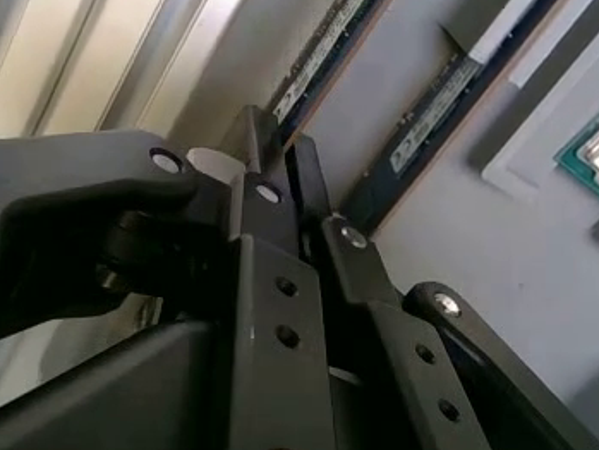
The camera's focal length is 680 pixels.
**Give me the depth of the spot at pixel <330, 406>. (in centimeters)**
7.7 cm

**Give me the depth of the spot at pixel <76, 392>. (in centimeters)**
6.9 cm

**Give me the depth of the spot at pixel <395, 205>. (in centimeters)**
16.8 cm

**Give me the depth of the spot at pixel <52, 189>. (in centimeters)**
8.7 cm

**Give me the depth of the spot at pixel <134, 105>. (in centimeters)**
18.0 cm

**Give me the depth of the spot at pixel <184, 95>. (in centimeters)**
17.9 cm

